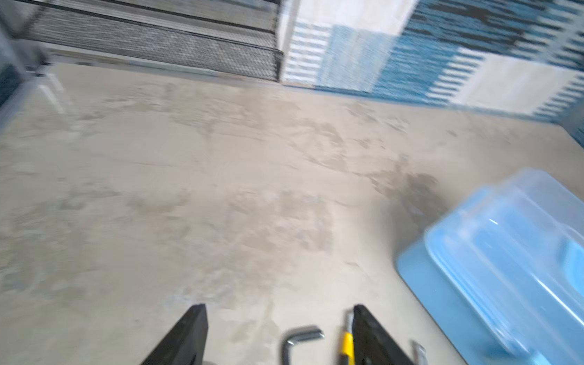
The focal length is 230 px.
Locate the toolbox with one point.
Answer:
(535,272)

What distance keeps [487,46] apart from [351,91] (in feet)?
0.886

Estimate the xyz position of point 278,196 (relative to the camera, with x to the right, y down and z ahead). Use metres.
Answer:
(-0.021, 0.018, 0.319)

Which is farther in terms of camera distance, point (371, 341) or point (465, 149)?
point (465, 149)

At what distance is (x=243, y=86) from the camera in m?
0.432

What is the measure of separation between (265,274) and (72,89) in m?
0.389

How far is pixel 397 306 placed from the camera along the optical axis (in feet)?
0.912

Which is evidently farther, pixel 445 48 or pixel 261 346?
pixel 445 48

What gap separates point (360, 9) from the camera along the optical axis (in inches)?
16.13

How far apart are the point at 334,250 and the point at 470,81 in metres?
0.520

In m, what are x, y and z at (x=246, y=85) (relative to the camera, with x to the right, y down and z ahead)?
(-0.088, -0.171, 0.436)

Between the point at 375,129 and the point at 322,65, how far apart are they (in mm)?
161

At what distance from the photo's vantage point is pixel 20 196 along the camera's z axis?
0.239 metres

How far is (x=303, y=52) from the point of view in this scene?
450 millimetres

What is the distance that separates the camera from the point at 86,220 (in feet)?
0.800

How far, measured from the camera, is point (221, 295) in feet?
0.783

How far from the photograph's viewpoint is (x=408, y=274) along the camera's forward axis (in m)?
0.280

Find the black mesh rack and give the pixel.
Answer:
(159,37)

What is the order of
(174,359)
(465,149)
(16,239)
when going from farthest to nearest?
(465,149), (16,239), (174,359)
